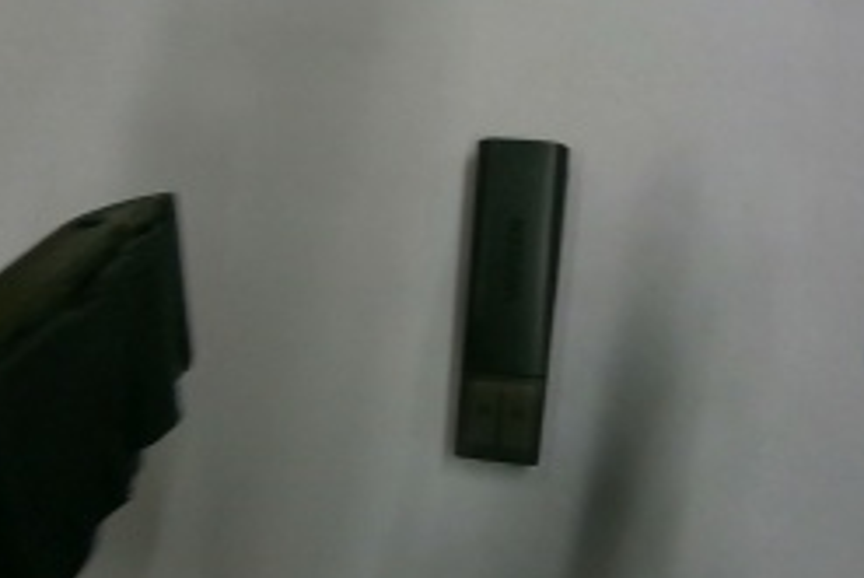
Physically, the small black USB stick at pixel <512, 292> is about 0.060 m in length.
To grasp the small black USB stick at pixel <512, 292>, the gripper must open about 0.017 m.
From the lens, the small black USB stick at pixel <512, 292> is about 0.144 m away.
